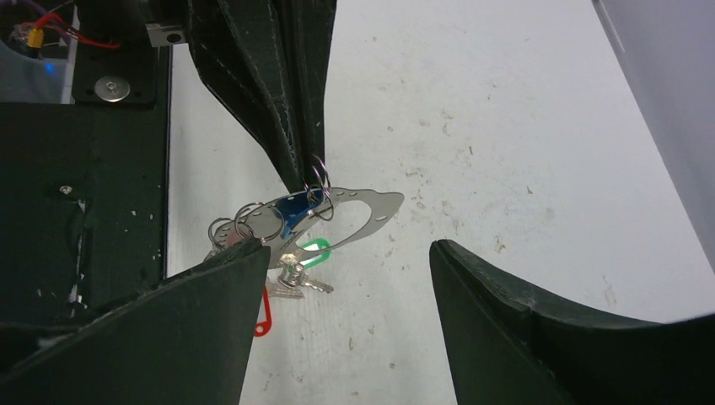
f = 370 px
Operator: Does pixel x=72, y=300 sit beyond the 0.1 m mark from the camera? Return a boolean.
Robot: True
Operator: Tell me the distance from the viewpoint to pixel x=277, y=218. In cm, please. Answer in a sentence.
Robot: The distance from the camera to pixel x=277, y=218 is 16.9 cm.
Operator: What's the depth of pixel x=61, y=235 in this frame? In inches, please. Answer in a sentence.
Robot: From where the picture was taken, pixel x=61, y=235 is about 12.0 in away.
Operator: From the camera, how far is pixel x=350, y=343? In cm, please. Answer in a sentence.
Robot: The camera sees pixel x=350, y=343 at a depth of 34.0 cm.
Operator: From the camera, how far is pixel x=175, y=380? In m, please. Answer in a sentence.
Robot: The z-distance from the camera to pixel x=175, y=380 is 0.076 m.
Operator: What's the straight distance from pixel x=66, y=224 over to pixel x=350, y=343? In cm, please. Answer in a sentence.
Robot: From pixel x=66, y=224 to pixel x=350, y=343 it is 26.8 cm.
